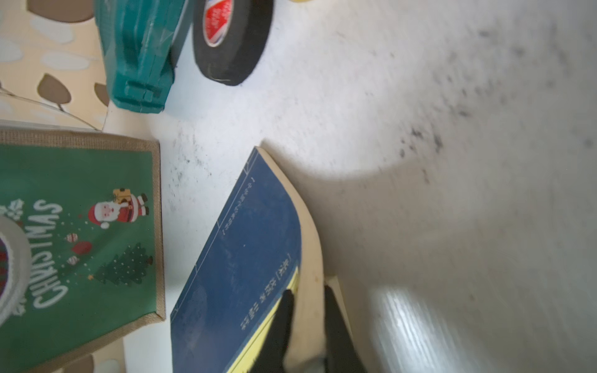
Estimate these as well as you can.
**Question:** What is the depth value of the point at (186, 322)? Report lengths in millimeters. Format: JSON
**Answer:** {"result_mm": 201}

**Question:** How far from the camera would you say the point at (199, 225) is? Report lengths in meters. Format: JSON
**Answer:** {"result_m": 0.234}

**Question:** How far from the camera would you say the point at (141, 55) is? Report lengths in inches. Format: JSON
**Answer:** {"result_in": 8.9}

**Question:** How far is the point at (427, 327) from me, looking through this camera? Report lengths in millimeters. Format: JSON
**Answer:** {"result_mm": 94}

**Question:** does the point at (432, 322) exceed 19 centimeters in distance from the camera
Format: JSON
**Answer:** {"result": false}

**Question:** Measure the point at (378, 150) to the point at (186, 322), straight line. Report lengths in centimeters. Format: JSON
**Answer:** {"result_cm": 22.8}

